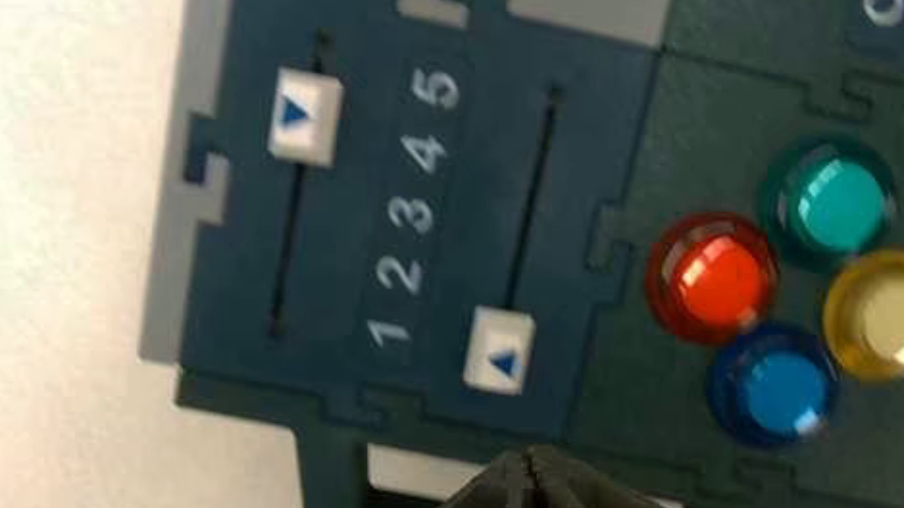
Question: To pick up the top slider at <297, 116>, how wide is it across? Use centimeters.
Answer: Approx. 1.4 centimeters

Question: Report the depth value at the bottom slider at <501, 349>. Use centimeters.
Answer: Approx. 19.5 centimeters

